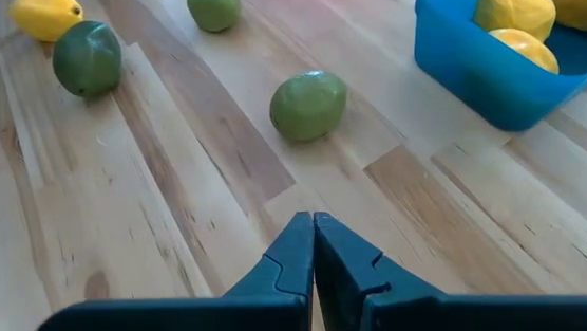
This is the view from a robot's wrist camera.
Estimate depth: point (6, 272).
9 inches
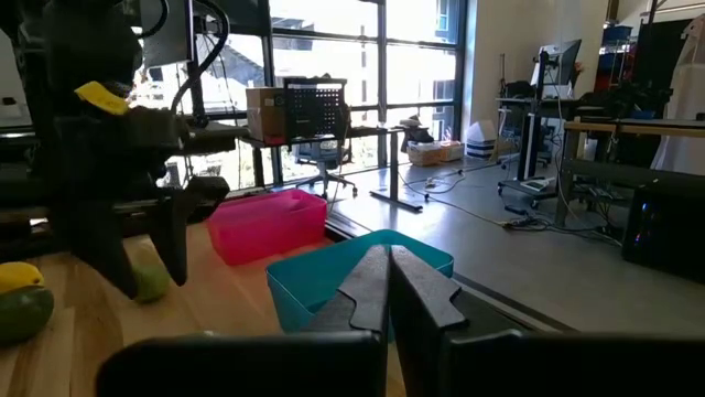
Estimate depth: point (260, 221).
21 inches
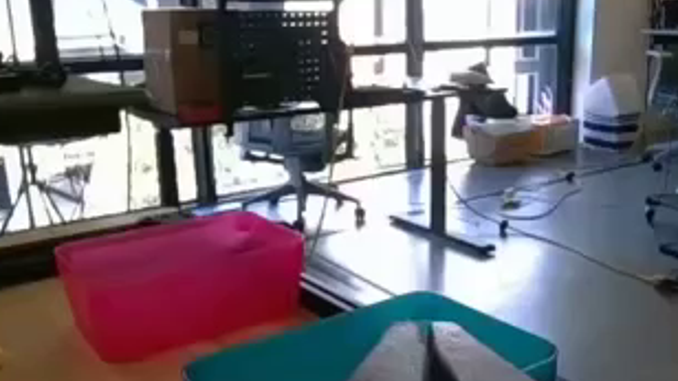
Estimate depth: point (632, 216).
155 inches
